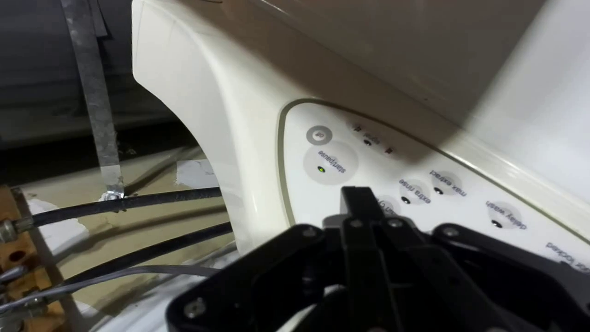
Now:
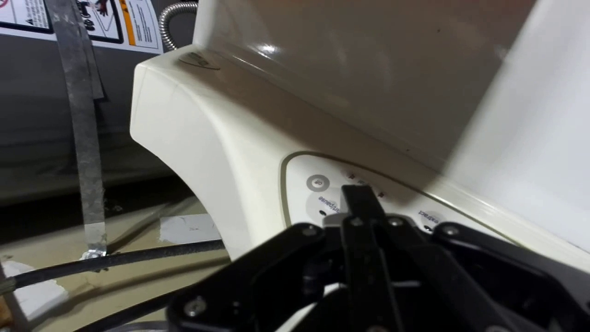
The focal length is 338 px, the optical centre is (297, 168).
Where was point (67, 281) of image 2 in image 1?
[88, 220]
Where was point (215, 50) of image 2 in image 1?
out of view
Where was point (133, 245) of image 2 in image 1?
[150, 187]
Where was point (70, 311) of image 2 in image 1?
[91, 248]
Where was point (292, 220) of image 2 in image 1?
[287, 177]
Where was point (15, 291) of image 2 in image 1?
[40, 228]
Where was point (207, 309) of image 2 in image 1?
on the gripper
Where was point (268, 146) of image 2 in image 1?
[268, 93]
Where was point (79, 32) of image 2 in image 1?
out of view
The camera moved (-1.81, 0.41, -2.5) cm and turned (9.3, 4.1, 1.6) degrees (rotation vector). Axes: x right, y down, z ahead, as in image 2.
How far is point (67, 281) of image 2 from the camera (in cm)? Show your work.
In image 1: (88, 220)
Lens distortion: small
With the camera's turn undone = (88, 220) rotated by (-9.3, -4.1, -1.6) degrees = (45, 289)
Disparity in x = 45 - 67 = -22 px
Pixels from centre = 45 - 297 = -252 px
Depth = (focal length * move right - pixels from centre * move ahead) / disparity = (338 * (-1.81) - (-252) * (-2.5)) / (-22) = (-611.78 - 630) / (-22) = -1241.78 / (-22) = 56.4 cm
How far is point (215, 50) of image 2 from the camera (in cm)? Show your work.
In image 1: out of view, so can't triangulate
Estimated depth: about 43.9 cm
